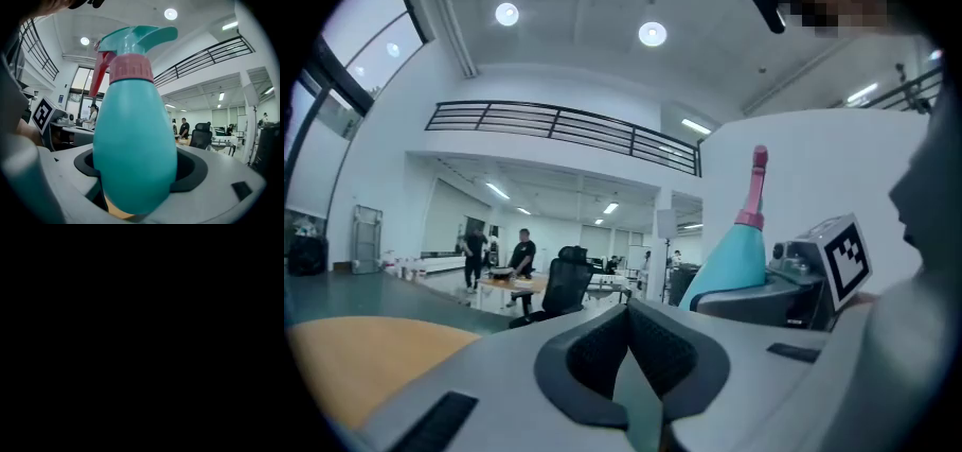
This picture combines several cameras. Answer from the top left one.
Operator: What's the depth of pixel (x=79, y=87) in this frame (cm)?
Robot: about 303.1 cm
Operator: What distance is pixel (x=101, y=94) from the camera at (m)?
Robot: about 3.727 m
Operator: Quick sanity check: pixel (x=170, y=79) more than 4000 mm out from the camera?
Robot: no
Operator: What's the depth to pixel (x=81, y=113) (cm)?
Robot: about 312.5 cm
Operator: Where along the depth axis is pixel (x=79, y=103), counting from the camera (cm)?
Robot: about 307.7 cm
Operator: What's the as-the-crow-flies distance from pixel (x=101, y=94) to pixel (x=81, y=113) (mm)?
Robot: about 1611 mm
